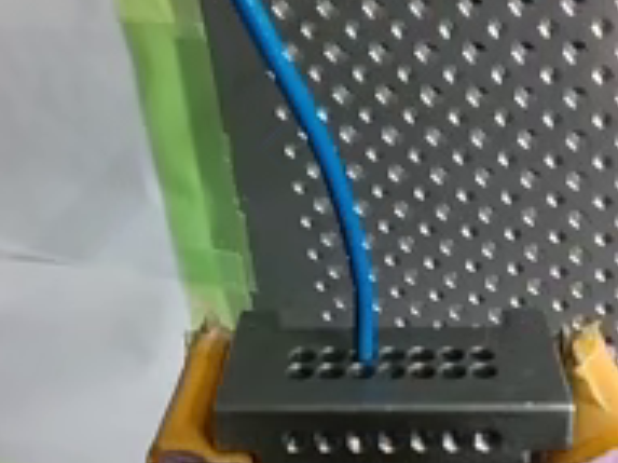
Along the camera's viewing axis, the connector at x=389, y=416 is 11.9 cm out.
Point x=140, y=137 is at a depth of 48.0 cm.
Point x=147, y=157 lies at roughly 48.6 cm from the camera.
